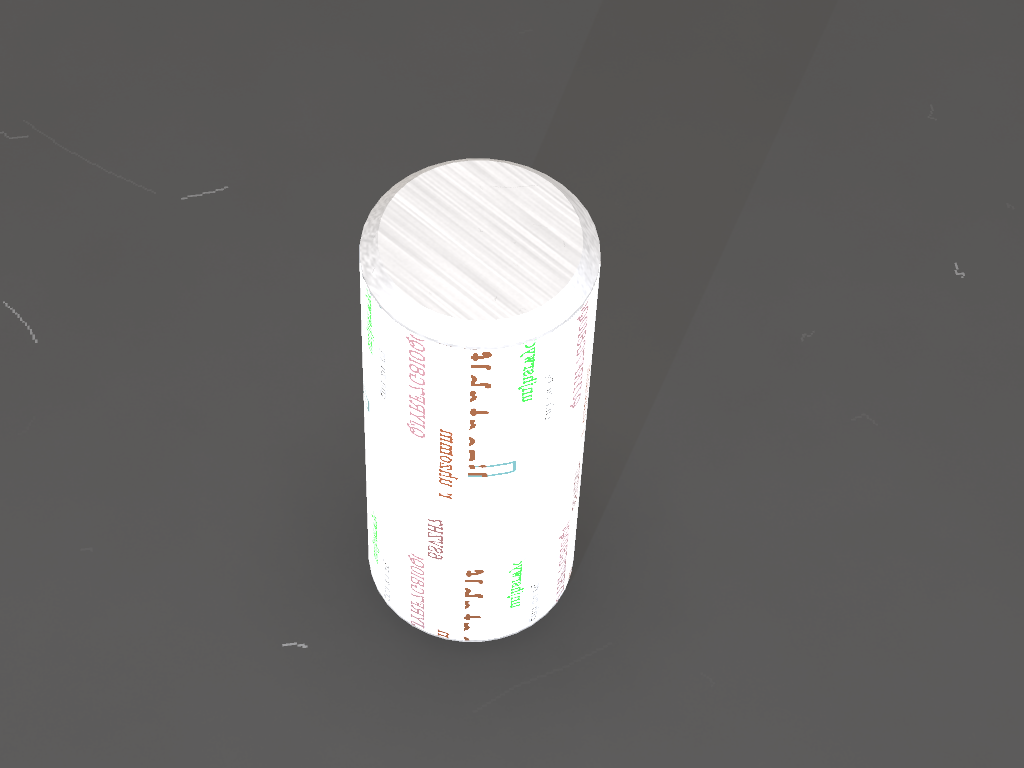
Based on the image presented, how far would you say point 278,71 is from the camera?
77.1cm

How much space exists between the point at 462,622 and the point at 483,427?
0.282 feet

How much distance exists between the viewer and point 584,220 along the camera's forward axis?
57.0 cm

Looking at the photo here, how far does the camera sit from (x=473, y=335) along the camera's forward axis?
55.1cm

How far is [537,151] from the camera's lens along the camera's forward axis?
0.755 metres

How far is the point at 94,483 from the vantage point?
0.684 m

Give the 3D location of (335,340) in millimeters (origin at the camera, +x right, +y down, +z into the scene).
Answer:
(-49, -12, 713)

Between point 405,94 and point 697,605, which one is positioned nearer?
point 697,605

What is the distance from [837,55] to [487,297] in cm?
26.2

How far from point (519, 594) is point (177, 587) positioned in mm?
92

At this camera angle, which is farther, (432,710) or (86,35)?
(86,35)

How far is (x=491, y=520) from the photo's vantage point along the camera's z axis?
608 mm

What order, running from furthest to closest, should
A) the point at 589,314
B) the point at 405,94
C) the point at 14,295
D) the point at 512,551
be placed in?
1. the point at 405,94
2. the point at 14,295
3. the point at 512,551
4. the point at 589,314

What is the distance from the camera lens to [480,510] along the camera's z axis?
60.4cm

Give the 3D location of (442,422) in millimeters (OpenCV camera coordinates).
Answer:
(-16, 9, 577)

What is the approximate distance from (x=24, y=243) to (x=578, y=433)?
204mm

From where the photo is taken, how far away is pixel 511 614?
64.7cm

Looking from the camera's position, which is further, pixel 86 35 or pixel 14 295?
pixel 86 35

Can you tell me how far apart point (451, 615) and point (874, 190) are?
0.197 m

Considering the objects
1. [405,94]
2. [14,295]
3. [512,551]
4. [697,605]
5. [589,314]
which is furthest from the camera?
[405,94]

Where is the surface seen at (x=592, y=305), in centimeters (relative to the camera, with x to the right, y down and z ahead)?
(1.8, -1.7, 56.9)

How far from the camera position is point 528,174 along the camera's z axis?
575mm
